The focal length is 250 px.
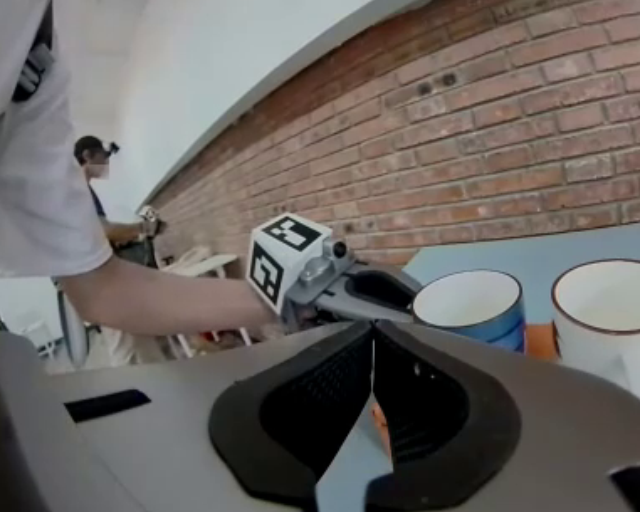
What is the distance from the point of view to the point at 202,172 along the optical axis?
1.576m

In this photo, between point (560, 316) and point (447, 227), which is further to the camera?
point (447, 227)

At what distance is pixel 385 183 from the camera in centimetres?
71.2

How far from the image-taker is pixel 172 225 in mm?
2544

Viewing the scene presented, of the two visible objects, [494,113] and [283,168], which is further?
[283,168]

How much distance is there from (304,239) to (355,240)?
634 millimetres

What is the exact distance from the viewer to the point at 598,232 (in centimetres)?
35.9

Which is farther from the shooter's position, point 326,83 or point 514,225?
point 326,83

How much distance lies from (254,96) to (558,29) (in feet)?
3.199

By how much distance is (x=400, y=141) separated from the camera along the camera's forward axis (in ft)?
2.052

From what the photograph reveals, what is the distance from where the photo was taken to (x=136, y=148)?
2.368 m

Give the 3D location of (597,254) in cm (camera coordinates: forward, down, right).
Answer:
(31.7, 2.9, 51.7)

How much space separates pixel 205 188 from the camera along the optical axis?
1617 millimetres

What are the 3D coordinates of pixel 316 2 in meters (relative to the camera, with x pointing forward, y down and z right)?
(0.476, -0.663, -0.043)

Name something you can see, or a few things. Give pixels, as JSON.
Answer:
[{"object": "white cup", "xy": [617, 318]}]

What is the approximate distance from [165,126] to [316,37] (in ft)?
4.796

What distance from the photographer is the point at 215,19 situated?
0.787 m

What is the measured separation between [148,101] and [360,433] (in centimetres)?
247.7
